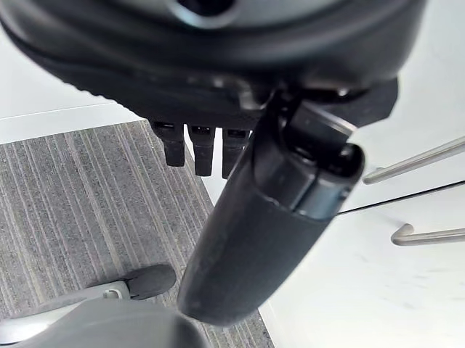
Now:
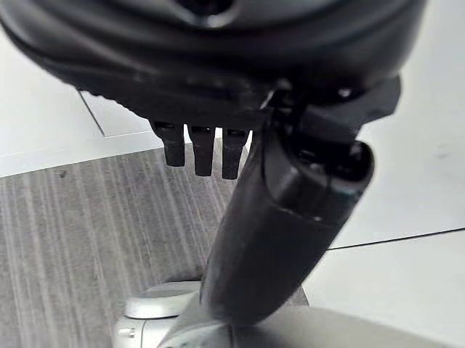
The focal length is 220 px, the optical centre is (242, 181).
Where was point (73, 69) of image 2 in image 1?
on the gripper
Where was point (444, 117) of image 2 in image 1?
hidden
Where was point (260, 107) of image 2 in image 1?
on the gripper
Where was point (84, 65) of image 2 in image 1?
on the gripper
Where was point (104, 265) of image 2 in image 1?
[7, 272]
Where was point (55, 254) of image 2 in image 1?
out of view
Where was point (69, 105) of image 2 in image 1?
out of view
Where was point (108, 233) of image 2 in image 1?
[9, 235]
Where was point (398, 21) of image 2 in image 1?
on the gripper
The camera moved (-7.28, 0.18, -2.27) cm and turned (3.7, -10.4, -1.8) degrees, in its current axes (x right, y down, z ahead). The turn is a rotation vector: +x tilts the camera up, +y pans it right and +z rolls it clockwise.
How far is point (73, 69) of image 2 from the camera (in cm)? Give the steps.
Same point in image 1: it moves with the camera, so can't triangulate
Estimated depth ≈ 5.0 cm
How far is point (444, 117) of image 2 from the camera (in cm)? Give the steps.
Same point in image 1: hidden, so can't triangulate
Estimated depth ≈ 21.7 cm
